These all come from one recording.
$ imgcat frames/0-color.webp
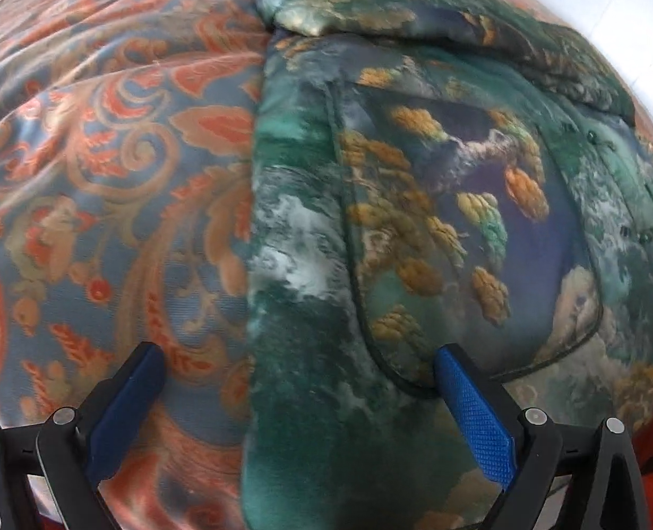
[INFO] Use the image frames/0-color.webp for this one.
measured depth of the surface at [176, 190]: 12.8 centimetres.
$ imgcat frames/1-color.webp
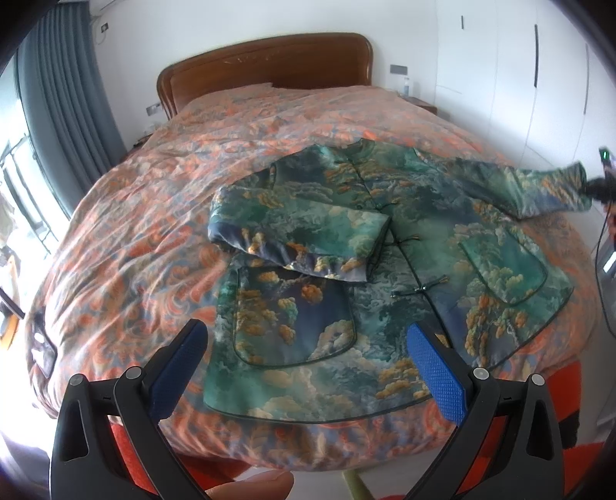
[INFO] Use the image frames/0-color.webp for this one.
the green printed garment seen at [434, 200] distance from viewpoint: 11.5 centimetres.
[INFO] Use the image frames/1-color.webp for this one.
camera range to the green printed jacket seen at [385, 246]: 33.4 centimetres.
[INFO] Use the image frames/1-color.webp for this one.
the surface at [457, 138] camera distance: 66.5 centimetres.
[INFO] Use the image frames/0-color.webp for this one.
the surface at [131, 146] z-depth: 13.2 centimetres.
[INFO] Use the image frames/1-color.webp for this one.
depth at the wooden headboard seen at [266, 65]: 143.6 centimetres.
